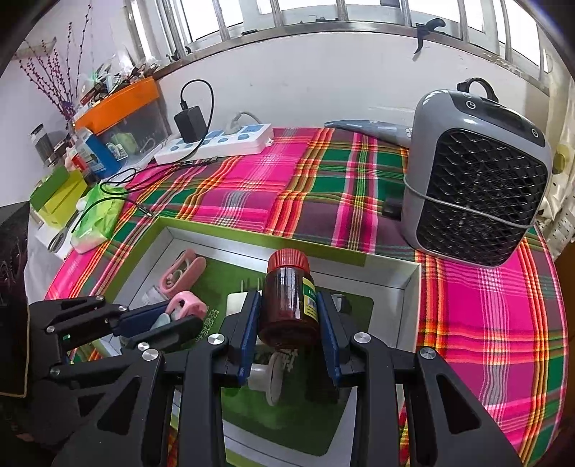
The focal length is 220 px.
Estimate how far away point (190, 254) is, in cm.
19.0
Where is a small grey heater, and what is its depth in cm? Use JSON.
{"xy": [464, 180], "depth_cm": 10.0}
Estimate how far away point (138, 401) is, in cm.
4.1
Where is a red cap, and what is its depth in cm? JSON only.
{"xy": [288, 257], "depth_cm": 13.4}
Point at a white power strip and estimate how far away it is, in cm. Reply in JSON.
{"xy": [252, 138], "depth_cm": 31.7}
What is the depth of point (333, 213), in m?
0.21
